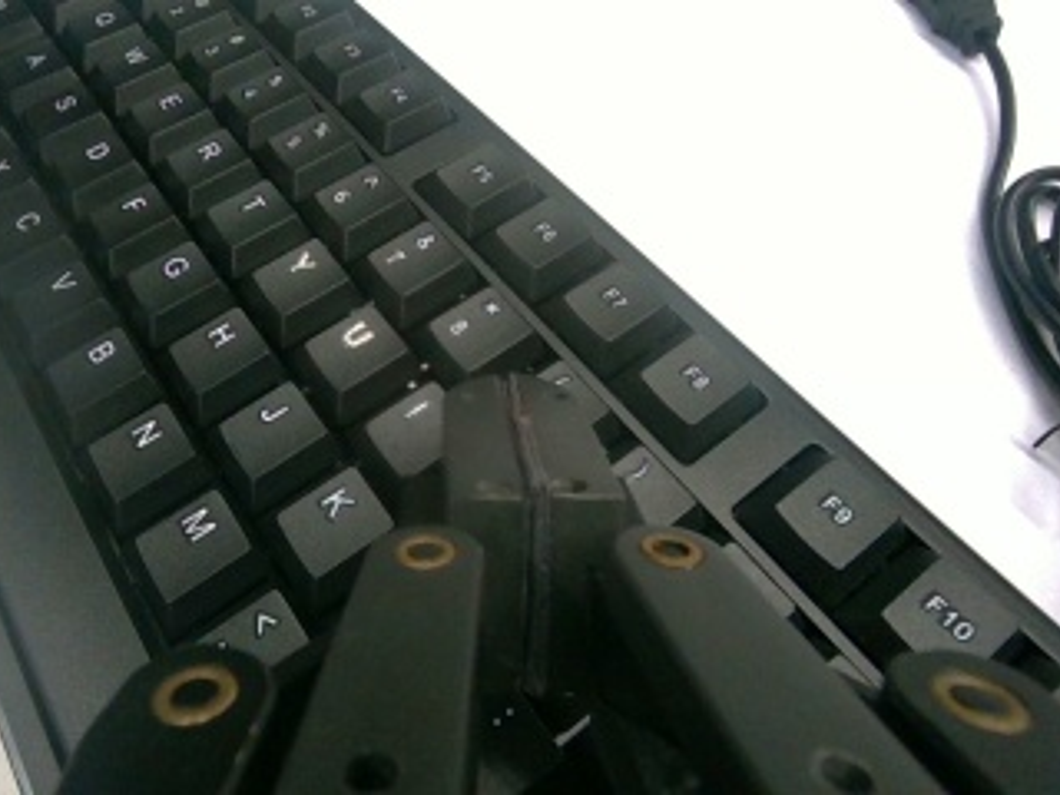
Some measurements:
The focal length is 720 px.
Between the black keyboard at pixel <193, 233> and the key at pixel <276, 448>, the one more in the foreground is the key.
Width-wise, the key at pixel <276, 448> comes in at 16 mm.
